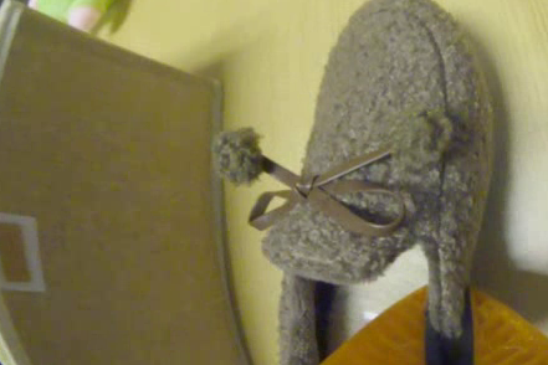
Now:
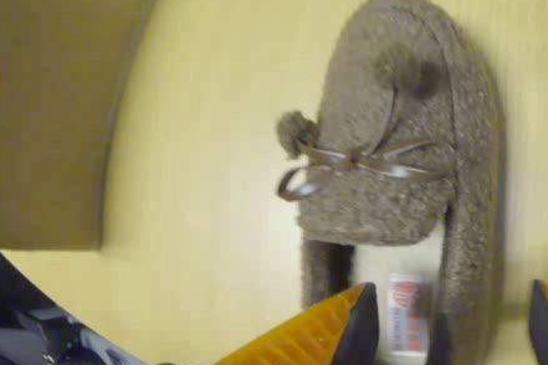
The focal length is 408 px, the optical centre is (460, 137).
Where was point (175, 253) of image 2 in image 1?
out of view
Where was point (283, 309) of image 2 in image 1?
out of view
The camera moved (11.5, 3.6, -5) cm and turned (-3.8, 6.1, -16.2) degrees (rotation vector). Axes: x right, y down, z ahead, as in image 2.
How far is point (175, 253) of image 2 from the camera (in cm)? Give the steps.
In image 1: out of view, so can't triangulate
Estimated depth ≈ 24.0 cm
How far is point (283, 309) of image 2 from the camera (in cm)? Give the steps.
In image 1: out of view, so can't triangulate
Estimated depth ≈ 22.1 cm
